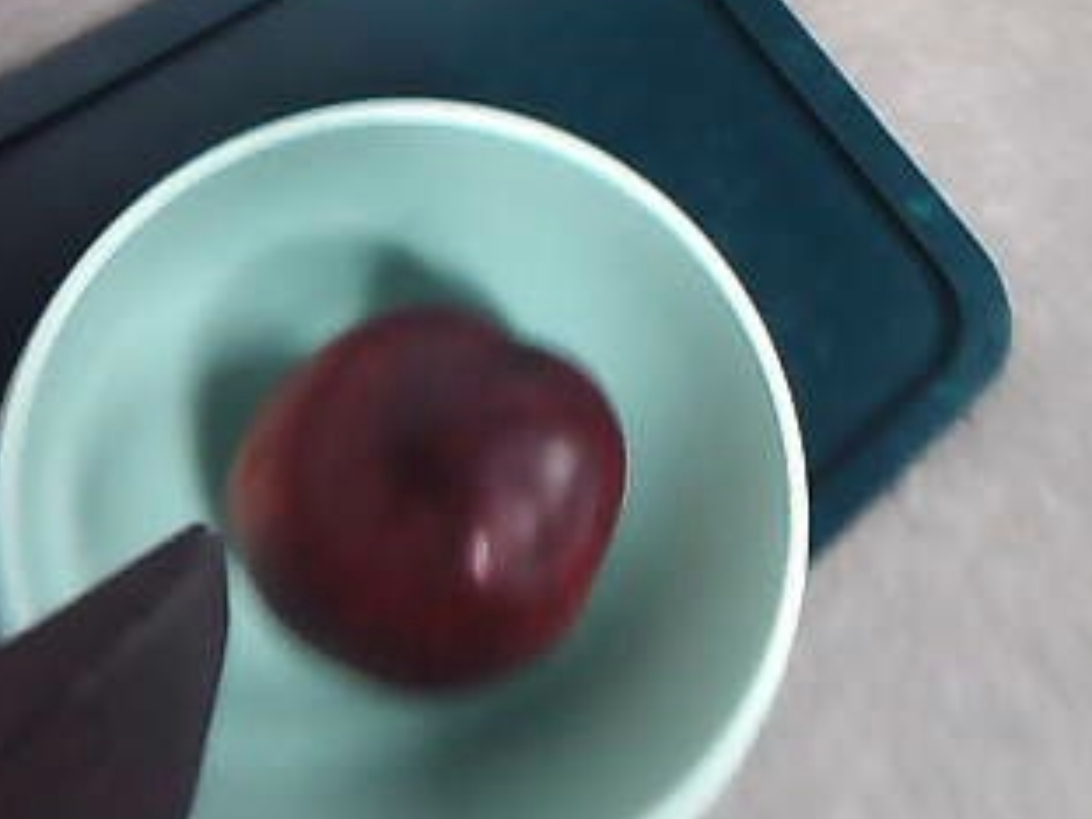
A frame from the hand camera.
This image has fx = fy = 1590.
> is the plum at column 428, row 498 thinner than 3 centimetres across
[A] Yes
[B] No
B
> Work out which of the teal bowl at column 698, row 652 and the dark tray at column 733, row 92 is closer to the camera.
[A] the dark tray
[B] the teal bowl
B
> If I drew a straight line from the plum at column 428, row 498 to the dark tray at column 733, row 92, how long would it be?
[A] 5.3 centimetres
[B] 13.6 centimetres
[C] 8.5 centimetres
B
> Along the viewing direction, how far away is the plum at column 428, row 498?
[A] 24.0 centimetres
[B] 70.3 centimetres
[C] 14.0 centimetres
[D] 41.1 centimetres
A
